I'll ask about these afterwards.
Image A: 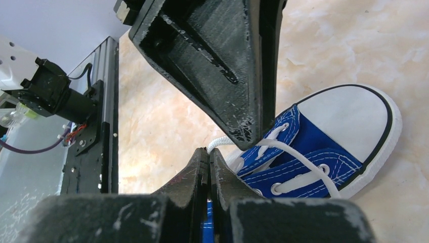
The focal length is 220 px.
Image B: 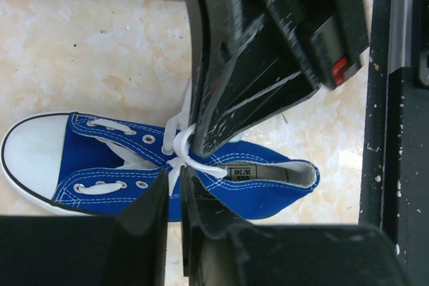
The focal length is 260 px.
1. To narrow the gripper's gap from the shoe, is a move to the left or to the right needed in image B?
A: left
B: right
A
